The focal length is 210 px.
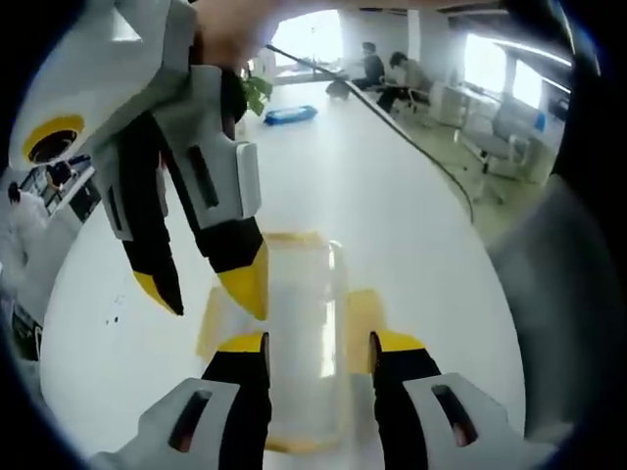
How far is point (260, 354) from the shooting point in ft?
0.23

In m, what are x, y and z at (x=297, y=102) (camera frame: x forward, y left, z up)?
(0.845, 0.105, 0.636)

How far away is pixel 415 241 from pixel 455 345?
14.8 centimetres

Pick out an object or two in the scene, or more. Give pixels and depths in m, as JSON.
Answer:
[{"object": "white table", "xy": [411, 215], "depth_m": 0.295}]

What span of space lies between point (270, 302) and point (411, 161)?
398 mm

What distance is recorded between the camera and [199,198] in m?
0.07

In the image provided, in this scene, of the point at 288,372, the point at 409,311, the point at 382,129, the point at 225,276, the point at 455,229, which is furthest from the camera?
the point at 382,129

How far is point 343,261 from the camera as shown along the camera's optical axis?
25.0cm

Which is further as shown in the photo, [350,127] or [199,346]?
[350,127]

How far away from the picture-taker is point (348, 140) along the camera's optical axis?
48.6cm

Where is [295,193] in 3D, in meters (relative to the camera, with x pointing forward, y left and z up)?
(0.348, 0.041, 0.071)

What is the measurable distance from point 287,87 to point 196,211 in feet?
5.48

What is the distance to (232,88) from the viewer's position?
0.202ft

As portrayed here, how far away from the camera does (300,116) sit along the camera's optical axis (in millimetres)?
615

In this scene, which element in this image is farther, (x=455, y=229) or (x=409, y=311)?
(x=455, y=229)

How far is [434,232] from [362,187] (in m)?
0.14

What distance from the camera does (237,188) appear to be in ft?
0.24

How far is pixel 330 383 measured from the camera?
6.26 inches
